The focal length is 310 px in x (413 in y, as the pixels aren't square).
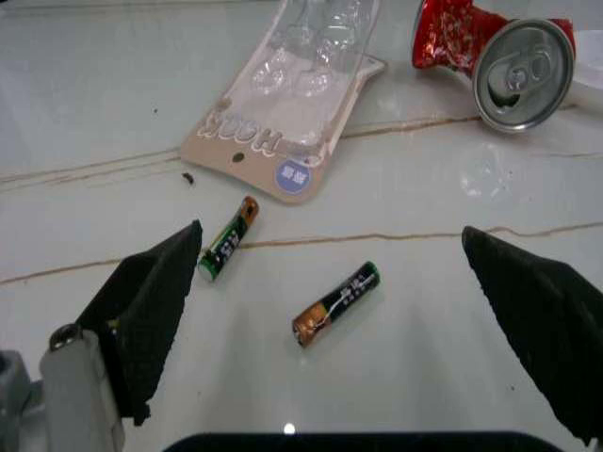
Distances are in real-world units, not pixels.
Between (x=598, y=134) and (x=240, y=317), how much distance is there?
0.229m

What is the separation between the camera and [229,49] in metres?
0.304

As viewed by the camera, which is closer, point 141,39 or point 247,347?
point 247,347

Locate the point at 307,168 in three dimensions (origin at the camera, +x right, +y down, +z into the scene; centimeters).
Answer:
(0.6, -2.6, 17.6)

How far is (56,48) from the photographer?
338mm

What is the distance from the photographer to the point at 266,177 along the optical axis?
17.5cm

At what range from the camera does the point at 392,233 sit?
0.487ft

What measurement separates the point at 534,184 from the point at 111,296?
0.646ft

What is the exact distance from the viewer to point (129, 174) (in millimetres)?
190

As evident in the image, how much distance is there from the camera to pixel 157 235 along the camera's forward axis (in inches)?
6.27

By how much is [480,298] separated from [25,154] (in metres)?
0.285

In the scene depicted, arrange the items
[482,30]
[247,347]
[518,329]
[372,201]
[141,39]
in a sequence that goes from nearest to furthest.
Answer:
[518,329]
[247,347]
[372,201]
[482,30]
[141,39]

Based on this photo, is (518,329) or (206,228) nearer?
(518,329)

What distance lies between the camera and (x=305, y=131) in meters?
0.185

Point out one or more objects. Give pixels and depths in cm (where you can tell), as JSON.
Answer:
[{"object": "crushed red can", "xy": [499, 51], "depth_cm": 19.6}, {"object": "clear plastic pack", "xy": [297, 93]}]

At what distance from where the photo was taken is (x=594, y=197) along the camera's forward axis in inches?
6.07

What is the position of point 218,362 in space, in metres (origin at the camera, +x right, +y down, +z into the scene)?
(-0.030, 0.038, 0.116)

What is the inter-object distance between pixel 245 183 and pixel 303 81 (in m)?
0.072
